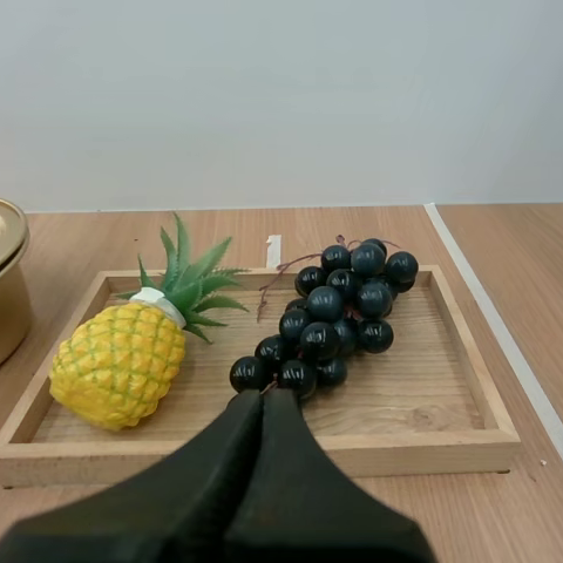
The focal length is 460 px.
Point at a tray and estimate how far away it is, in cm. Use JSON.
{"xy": [409, 455], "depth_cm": 22.7}
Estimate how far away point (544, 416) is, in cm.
26.6
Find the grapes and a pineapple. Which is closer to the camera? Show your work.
Grapes: pixel (330, 318), depth ≈ 26.2 cm
Pineapple: pixel (122, 363), depth ≈ 21.9 cm
Compare the depths: 21.9 < 26.2
Answer: pineapple
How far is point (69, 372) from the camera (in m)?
0.215
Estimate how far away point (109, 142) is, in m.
0.433
